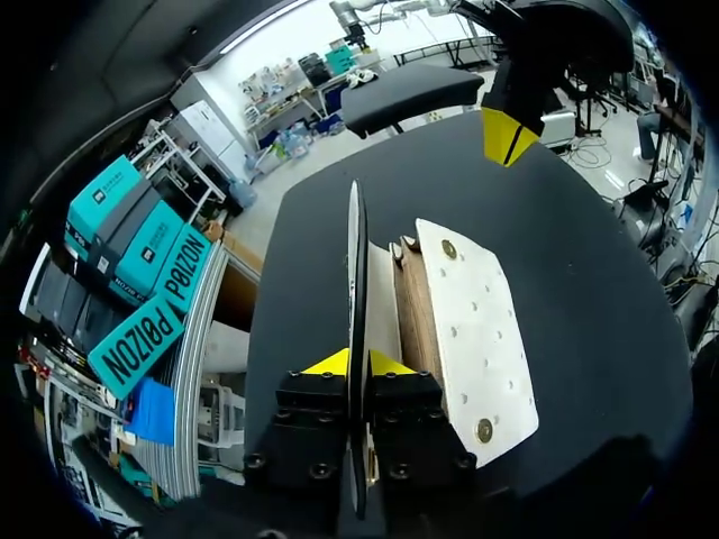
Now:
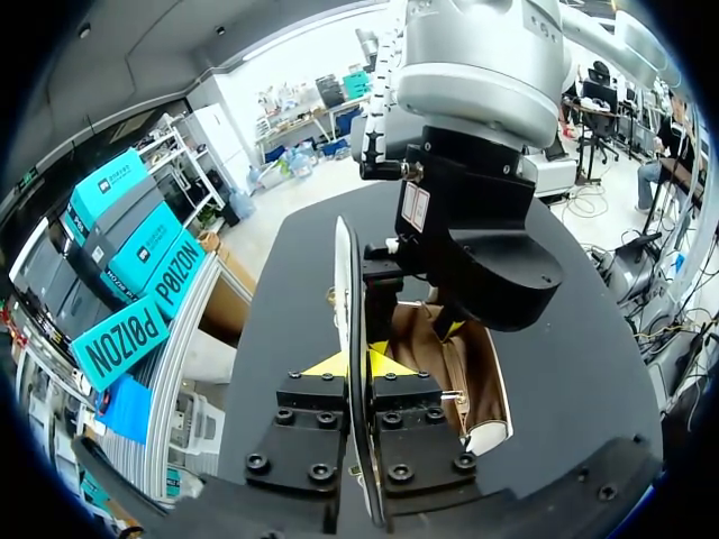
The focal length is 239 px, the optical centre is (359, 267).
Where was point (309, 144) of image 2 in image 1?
[301, 124]
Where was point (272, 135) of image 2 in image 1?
[263, 121]
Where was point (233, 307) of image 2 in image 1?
[245, 291]
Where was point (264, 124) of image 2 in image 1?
[253, 111]
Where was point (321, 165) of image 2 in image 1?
[317, 143]
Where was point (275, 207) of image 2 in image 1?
[276, 189]
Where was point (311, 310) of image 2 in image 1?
[323, 278]
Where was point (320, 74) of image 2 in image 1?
[302, 55]
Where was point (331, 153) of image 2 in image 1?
[325, 129]
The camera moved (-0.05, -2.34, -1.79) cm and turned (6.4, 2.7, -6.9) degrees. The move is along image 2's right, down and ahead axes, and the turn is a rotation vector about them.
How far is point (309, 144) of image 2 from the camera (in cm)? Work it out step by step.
Match in image 1: (301, 124)
Lens distortion: too large to triangulate
Depth ≈ 371.3 cm
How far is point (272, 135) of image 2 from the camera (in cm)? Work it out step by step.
Match in image 1: (263, 121)
Lens distortion: too large to triangulate
Depth ≈ 387.6 cm
